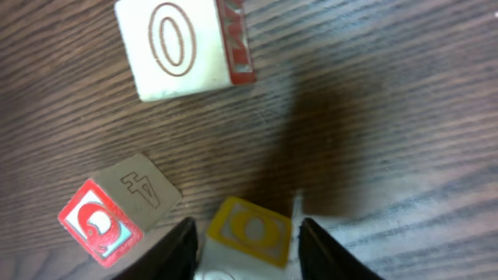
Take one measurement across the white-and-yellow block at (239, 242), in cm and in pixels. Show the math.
Physical size ≈ 2.9 cm
Edge pixels: (206, 236), (288, 251)
Size in the image = √((288 − 206)² + (251 − 236)²) = 83 px
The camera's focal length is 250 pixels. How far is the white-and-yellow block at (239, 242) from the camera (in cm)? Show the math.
Depth = focal length × physical size ÷ size in the image = 250 × 2.9 ÷ 83 = 8.7 cm
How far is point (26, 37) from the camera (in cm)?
11.9
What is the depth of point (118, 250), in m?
0.10
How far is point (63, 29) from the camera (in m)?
0.11
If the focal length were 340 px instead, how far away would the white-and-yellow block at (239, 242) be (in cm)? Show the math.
Depth = focal length × physical size ÷ size in the image = 340 × 2.9 ÷ 83 = 11.9 cm
